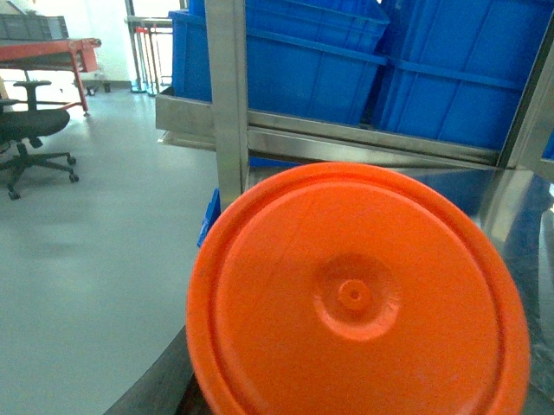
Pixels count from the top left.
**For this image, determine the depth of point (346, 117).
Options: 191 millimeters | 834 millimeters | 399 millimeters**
834 millimeters

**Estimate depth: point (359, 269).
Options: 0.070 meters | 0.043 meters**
0.070 meters

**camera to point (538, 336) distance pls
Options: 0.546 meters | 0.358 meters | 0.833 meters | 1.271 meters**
0.358 meters

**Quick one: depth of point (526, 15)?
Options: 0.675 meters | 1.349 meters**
0.675 meters

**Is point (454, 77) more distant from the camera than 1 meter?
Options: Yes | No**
No

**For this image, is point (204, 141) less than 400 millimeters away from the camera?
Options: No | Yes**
No

